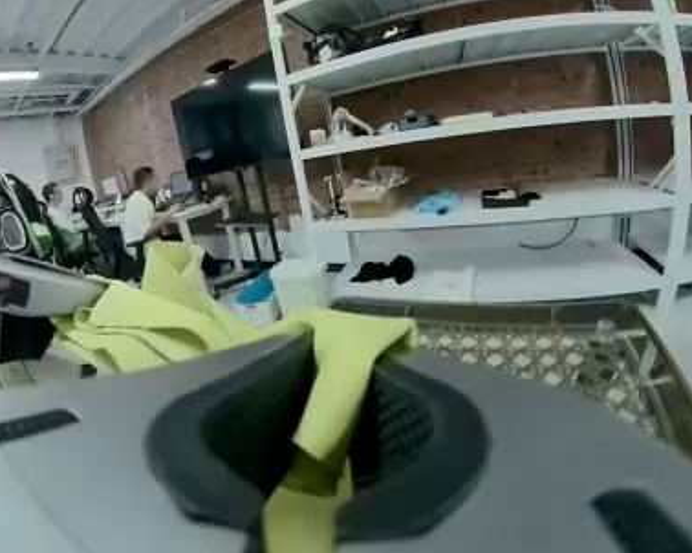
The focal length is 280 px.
Quick one: depth of the surface at (438, 28)?
(a) 126 centimetres
(b) 75 centimetres
(c) 211 centimetres
a
What's the distance to the surface at (522, 215) from the camera position?
(a) 60 centimetres
(b) 113 centimetres
b
Distance of the surface at (290, 103) from camera < 200 centimetres?
(a) Yes
(b) No
a
Compute the depth of the surface at (204, 118) in camera coordinates.
(a) 285 centimetres
(b) 168 centimetres
b
what is distance of the surface at (246, 257) to the camera
(a) 477 centimetres
(b) 267 centimetres
b
does the surface at (121, 182) exceed 640 centimetres in distance from the camera
(a) No
(b) Yes
a
Report the point-to-point distance between the surface at (121, 182) and the surface at (438, 28).
(a) 221 centimetres
(b) 658 centimetres
(c) 381 centimetres
(d) 1135 centimetres
c
How far back from the lens is the surface at (297, 81)?
(a) 230 centimetres
(b) 117 centimetres
b
